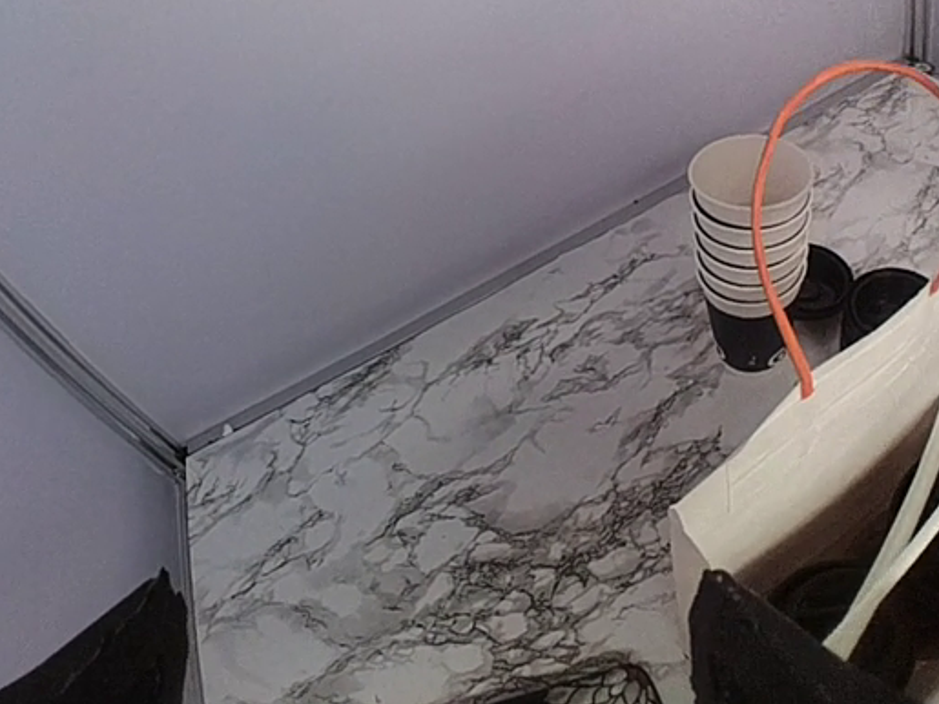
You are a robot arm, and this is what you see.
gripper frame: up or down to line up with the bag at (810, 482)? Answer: Down
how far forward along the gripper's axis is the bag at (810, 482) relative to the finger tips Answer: Around 10.9 cm
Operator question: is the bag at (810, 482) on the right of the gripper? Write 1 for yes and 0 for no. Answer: 1
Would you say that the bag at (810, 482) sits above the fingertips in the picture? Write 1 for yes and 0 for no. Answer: 1
